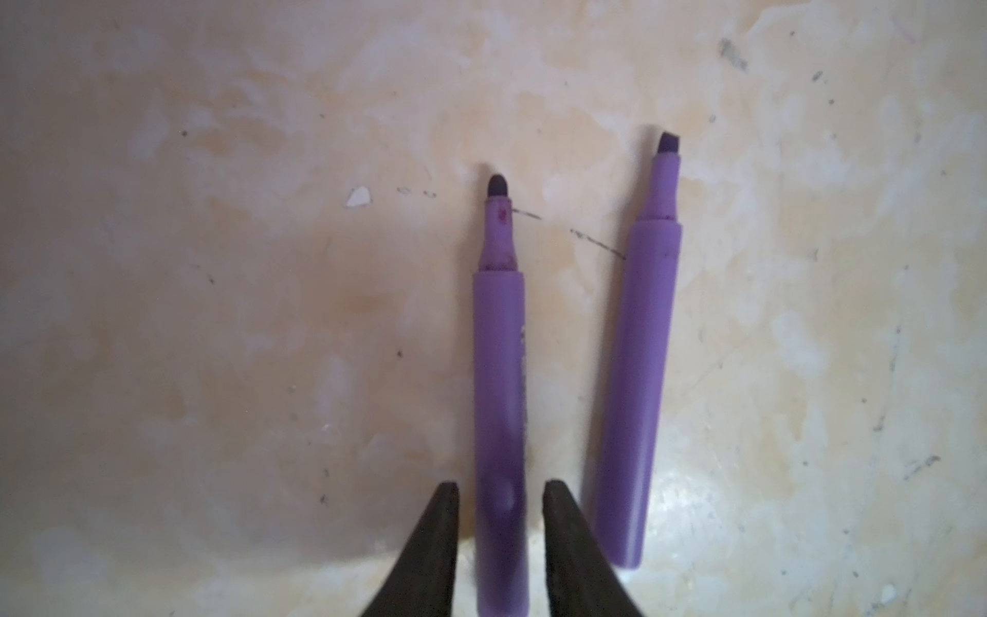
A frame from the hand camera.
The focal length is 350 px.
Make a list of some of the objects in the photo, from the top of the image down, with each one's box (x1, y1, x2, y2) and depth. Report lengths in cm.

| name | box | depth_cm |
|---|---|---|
| purple marker | [593, 133, 682, 568] | 10.0 |
| purple marker | [473, 175, 528, 617] | 9.4 |

